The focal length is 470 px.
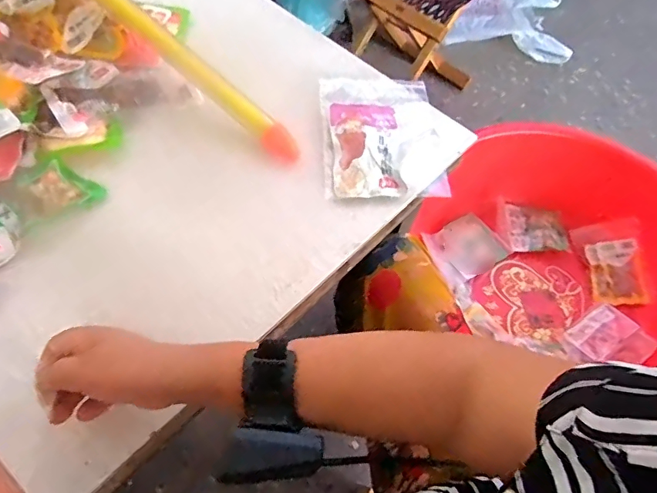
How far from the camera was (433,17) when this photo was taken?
978 millimetres

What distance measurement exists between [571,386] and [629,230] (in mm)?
919

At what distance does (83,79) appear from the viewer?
0.559m

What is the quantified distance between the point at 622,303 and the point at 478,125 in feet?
1.916

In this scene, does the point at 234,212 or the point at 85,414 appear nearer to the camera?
the point at 85,414

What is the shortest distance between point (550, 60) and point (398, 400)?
1358 millimetres

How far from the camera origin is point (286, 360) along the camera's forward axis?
0.334 m

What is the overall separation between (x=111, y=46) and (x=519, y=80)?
1.116 m

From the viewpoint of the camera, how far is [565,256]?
1.030 metres

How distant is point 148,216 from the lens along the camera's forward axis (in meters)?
0.495

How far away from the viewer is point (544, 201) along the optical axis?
105.8 centimetres

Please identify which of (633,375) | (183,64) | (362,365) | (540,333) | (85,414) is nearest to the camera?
(633,375)

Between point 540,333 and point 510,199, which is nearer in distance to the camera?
point 540,333

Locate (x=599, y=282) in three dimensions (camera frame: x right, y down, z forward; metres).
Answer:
(0.583, 0.077, 1.020)

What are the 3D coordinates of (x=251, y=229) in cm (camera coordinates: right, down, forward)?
(-8.0, -1.7, 49.6)

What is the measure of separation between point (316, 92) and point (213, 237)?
230 millimetres

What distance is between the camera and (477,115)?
4.296 ft

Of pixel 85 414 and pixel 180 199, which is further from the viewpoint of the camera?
pixel 180 199

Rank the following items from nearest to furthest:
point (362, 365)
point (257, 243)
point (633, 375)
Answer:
point (633, 375), point (362, 365), point (257, 243)

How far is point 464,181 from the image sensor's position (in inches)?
43.12

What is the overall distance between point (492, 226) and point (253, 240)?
757 mm

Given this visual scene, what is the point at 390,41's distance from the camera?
52.05 inches

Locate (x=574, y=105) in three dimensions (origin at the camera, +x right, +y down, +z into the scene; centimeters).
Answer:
(68.5, -39.1, 131.9)
